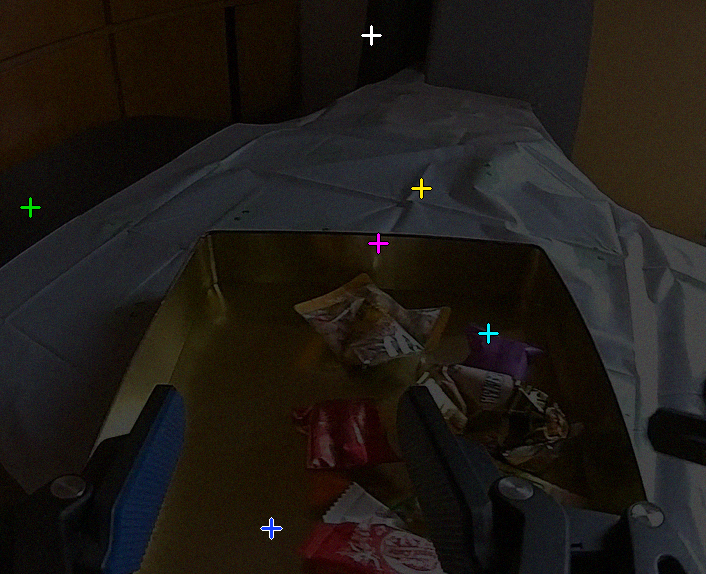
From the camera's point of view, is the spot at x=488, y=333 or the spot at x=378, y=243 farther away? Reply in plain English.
The spot at x=378, y=243, it's more distant.
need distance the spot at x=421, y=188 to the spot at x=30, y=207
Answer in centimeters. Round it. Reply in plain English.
That's roughly 49 cm.
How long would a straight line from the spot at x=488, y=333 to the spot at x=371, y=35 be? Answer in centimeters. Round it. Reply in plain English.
Close to 106 cm.
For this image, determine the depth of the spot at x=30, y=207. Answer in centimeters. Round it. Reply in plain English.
Roughly 50 cm from the viewpoint.
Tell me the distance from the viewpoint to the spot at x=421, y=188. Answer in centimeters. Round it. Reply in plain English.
Close to 52 cm.
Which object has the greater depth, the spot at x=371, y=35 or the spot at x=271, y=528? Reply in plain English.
the spot at x=371, y=35
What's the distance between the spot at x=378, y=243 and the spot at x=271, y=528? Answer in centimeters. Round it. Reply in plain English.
Around 22 cm.
